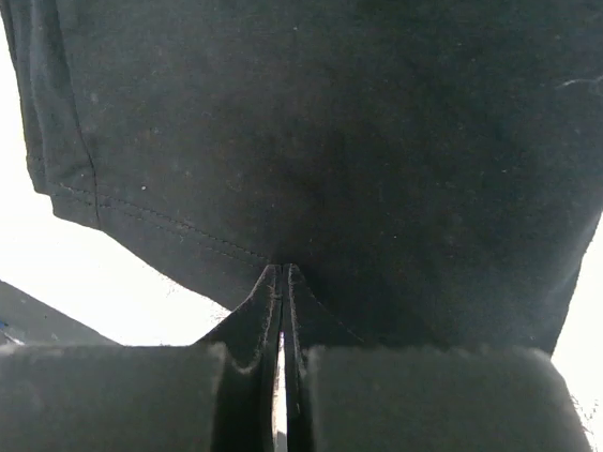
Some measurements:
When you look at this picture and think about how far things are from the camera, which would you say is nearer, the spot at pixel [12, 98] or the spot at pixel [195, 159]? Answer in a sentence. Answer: The spot at pixel [195, 159] is closest.
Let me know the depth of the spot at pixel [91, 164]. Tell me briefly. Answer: Roughly 15.7 centimeters from the viewpoint.
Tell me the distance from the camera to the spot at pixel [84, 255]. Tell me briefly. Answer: 19.8 centimeters, roughly.
